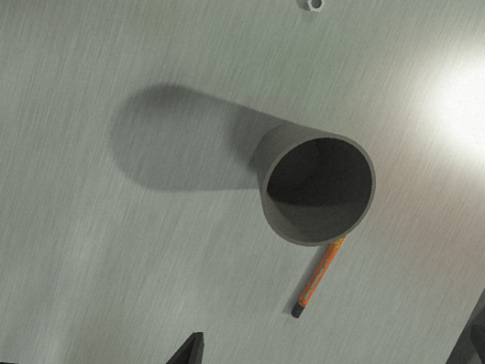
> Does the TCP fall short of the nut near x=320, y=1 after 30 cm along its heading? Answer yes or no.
no
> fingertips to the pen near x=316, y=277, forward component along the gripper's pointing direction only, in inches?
8.3 in
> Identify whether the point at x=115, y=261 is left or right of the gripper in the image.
left
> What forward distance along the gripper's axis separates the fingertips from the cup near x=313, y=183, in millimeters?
206 mm
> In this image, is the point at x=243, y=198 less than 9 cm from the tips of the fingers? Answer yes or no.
no
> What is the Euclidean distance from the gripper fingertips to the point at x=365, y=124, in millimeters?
244 mm
